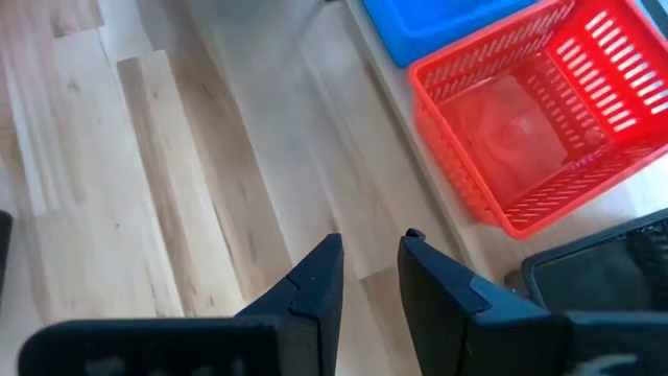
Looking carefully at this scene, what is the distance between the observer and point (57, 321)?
0.24m

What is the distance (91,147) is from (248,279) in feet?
0.55

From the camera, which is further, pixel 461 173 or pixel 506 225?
pixel 461 173

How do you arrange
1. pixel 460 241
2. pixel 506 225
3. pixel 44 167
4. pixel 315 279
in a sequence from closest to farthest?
pixel 315 279
pixel 506 225
pixel 460 241
pixel 44 167

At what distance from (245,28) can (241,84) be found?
5.5 centimetres

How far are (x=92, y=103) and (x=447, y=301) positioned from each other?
0.33 meters

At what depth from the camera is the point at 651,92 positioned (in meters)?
0.22

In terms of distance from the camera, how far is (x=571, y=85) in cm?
25.9

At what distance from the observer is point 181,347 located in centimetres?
3.5

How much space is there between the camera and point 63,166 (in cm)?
26.8

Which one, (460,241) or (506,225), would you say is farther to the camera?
(460,241)

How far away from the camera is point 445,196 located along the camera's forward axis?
235 millimetres

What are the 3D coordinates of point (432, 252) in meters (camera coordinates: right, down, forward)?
(0.024, 0.017, 0.089)

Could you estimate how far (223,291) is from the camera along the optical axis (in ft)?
0.84

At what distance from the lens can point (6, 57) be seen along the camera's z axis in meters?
0.28

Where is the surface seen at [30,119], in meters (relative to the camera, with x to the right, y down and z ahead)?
(-0.253, -0.057, 0.274)

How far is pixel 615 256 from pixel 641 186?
58mm

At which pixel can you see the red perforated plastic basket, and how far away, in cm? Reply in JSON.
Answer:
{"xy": [543, 116], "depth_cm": 26.0}
